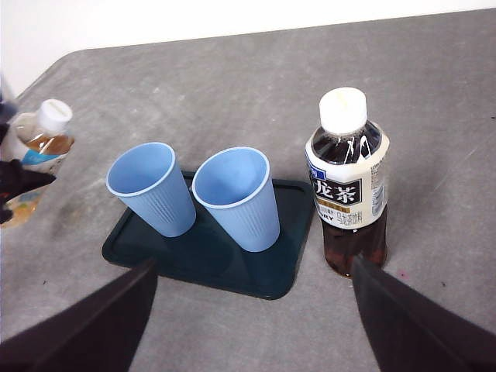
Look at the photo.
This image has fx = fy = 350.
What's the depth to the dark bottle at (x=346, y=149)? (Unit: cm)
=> 24.3 centimetres
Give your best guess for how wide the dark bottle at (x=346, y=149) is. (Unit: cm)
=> 5.6 centimetres
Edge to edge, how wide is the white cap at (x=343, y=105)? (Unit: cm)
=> 3.0 centimetres
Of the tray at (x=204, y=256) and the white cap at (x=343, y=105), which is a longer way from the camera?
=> The tray
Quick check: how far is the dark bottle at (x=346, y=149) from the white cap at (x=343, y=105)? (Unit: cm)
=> 3.1 centimetres
